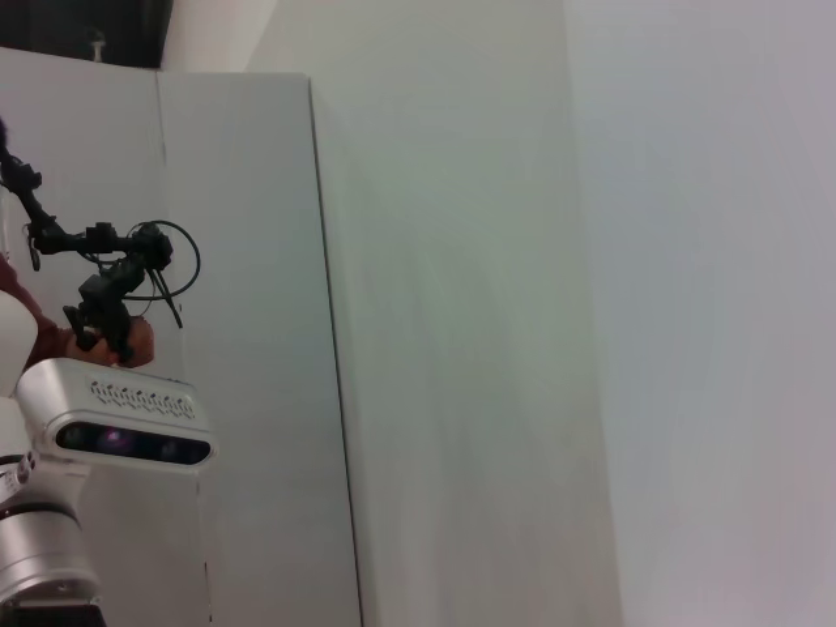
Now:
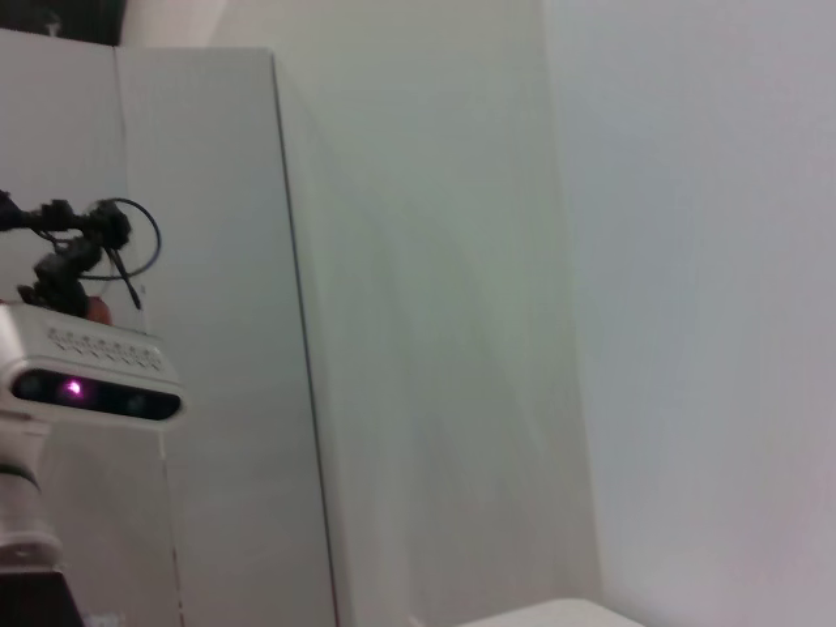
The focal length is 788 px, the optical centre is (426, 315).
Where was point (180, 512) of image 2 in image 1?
[212, 527]
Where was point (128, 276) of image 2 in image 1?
[170, 296]
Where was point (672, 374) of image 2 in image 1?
[691, 415]
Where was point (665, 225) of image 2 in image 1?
[686, 269]
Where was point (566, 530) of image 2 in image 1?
[589, 561]
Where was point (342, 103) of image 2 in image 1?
[375, 130]
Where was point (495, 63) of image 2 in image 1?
[524, 97]
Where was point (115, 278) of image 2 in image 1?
[157, 299]
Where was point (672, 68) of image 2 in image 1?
[693, 117]
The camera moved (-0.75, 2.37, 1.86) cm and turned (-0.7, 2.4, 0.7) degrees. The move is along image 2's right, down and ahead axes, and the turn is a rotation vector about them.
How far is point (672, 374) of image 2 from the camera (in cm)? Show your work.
Match in image 1: (691, 415)
Lens distortion: small
Corrected for the turn = (691, 415) rotated by (0.7, -2.4, -0.7) degrees = (656, 401)
Disparity in y = 401 - 374 = 27 px
Pixels from centre = 401 - 315 = 86 px
Depth = (focal length * move down - pixels from centre * move ahead) / disparity = (788 * 2.37 - 86 * 1.86) / 27 = (1867.56 - 159.96) / 27 = 1707.6 / 27 = 63.2 cm
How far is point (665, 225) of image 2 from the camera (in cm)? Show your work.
Match in image 1: (686, 269)
Lens distortion: small
Corrected for the turn = (686, 269) rotated by (0.7, -2.4, -0.7) degrees = (649, 257)
Disparity in y = 257 - 225 = 32 px
Pixels from centre = 257 - 315 = -58 px
Depth = (focal length * move down - pixels from centre * move ahead) / disparity = (788 * 2.37 - (-58) * 1.86) / 32 = (1867.56 - (-107.88)) / 32 = 1975.44 / 32 = 61.7 cm
